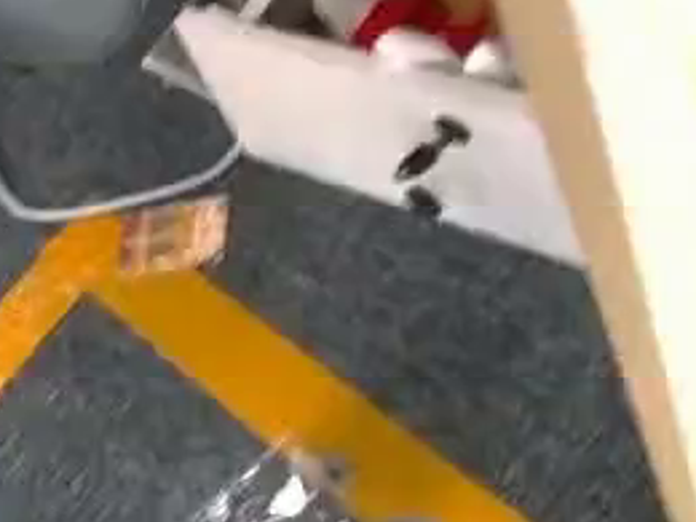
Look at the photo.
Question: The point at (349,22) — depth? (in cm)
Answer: The camera is 67.4 centimeters from the point at (349,22).

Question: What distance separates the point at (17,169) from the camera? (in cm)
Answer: Depth: 83.1 centimeters.

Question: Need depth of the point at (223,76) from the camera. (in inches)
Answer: Roughly 27.8 inches.

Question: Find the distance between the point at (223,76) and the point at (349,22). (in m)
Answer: ~0.086 meters

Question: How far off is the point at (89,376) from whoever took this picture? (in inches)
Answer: Roughly 29.0 inches.

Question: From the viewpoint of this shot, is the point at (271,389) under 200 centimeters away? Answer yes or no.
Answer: yes

